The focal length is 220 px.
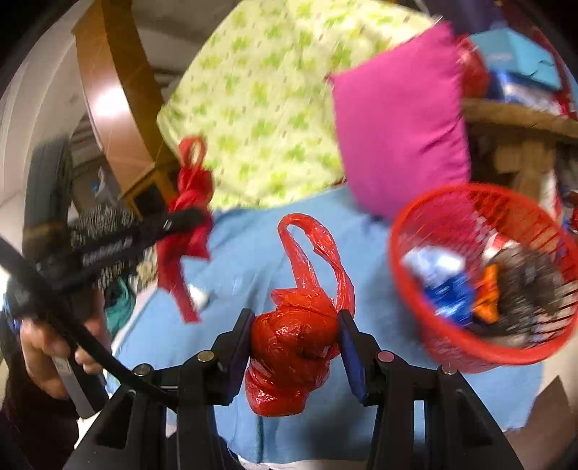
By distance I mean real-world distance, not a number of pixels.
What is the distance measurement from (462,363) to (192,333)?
1.531 ft

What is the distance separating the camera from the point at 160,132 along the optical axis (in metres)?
1.02

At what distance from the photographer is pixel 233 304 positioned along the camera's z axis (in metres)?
0.44

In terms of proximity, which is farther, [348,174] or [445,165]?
[348,174]

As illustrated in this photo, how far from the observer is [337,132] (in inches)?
18.19

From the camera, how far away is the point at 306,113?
0.90 meters

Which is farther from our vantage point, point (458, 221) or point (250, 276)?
point (250, 276)

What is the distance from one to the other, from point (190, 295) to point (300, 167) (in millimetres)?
885

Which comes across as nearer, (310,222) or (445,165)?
(310,222)

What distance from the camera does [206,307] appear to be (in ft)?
1.56

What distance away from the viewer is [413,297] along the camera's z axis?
5.55 inches

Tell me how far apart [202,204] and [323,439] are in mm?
279

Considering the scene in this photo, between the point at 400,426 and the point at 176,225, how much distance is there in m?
0.18

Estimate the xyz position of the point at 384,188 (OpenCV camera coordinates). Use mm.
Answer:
(171, -123, 378)

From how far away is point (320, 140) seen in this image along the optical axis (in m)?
0.91

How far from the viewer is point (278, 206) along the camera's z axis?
34.25 inches

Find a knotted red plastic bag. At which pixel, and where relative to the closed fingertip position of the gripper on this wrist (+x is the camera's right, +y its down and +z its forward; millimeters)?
(292, 343), offset (-1, 5, -30)

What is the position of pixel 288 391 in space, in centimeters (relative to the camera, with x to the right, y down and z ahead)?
(-0.2, 7.0, 9.9)
